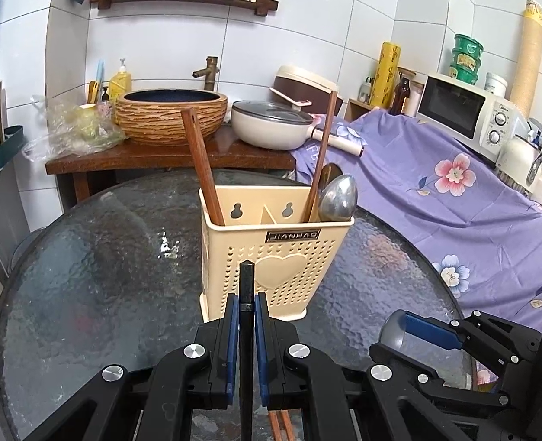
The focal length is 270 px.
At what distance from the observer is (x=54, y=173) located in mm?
579

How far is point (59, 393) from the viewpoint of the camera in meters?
0.163

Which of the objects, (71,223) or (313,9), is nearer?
(71,223)

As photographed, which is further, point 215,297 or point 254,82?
point 254,82

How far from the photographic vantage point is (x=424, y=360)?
298 mm

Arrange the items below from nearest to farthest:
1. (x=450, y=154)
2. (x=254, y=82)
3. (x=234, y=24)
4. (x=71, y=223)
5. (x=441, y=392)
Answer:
(x=441, y=392) < (x=71, y=223) < (x=450, y=154) < (x=234, y=24) < (x=254, y=82)

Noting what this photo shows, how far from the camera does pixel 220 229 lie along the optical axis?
7.95 inches

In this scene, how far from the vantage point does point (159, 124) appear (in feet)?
2.197

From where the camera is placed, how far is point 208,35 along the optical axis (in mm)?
892

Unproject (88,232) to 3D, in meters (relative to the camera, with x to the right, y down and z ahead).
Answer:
(-0.308, 0.018, 0.376)

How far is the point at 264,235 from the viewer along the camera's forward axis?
0.220 meters

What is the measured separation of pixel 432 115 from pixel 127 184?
1141 millimetres

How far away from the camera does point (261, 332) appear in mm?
91

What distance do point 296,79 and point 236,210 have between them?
33.37 inches

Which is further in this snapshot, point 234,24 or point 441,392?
point 234,24

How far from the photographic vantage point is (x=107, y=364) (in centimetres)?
21.5

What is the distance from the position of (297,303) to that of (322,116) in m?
0.865

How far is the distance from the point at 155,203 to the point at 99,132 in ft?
1.309

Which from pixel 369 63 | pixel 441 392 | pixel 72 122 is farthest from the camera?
pixel 369 63

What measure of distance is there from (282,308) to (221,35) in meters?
1.089

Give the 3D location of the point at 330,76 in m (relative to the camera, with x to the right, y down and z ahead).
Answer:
(0.310, -0.716, 1.172)

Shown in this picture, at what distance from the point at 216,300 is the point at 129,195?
359 millimetres

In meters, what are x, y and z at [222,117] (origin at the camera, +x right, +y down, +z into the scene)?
(-0.153, -0.335, 0.808)
